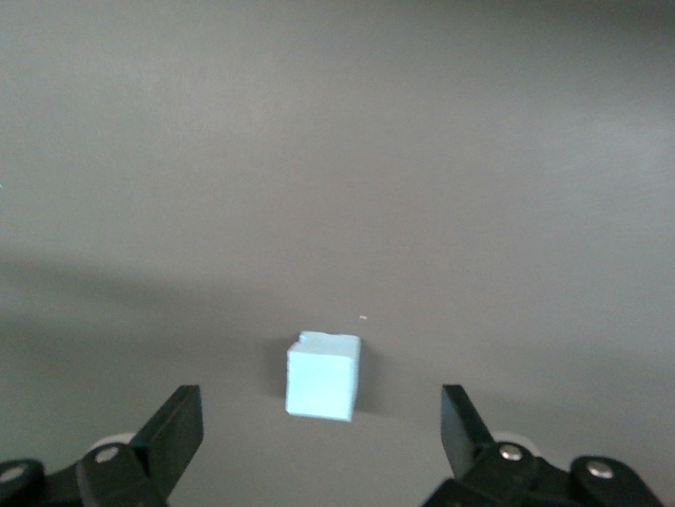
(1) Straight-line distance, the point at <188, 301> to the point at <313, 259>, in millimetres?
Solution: 142mm
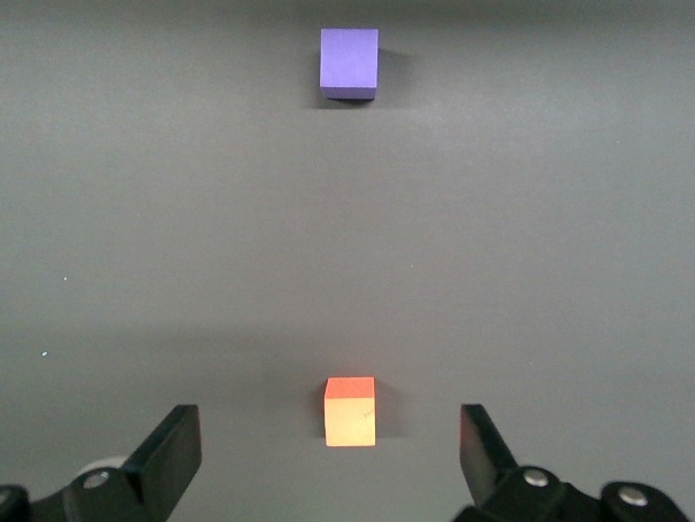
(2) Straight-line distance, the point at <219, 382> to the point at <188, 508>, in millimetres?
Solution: 199mm
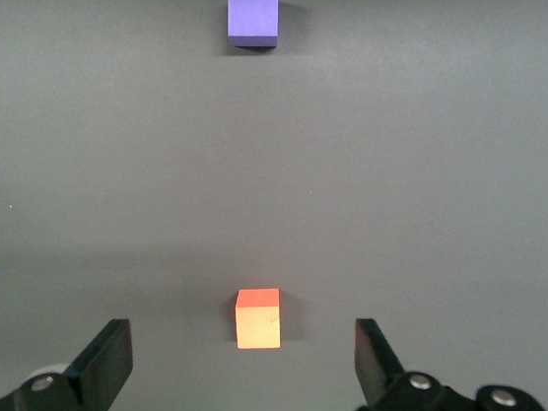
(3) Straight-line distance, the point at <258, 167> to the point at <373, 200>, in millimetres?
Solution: 173mm
